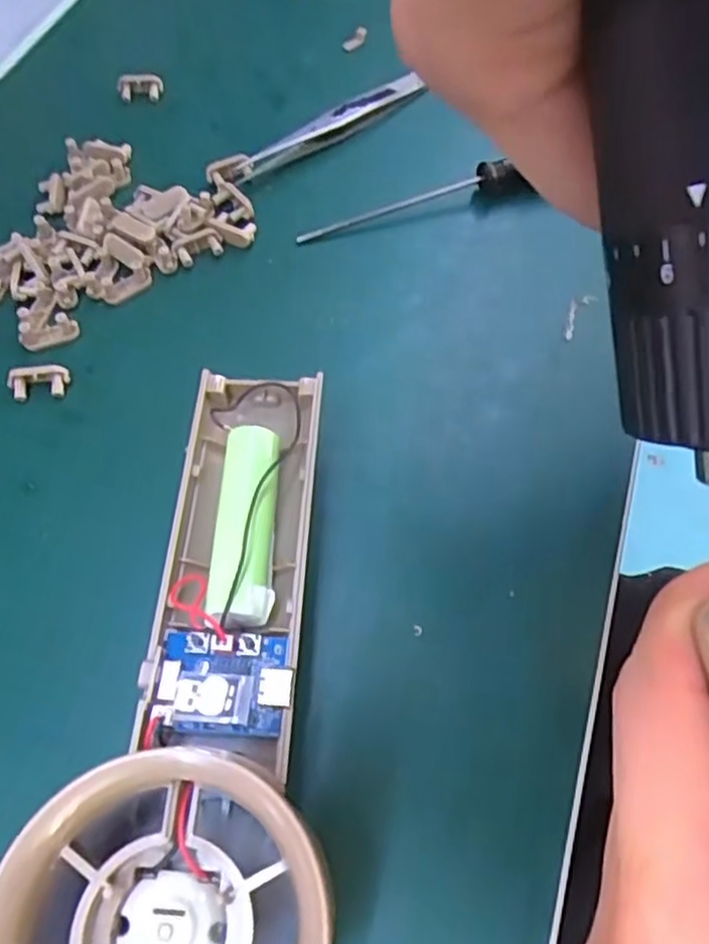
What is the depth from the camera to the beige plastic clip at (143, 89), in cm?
30.2
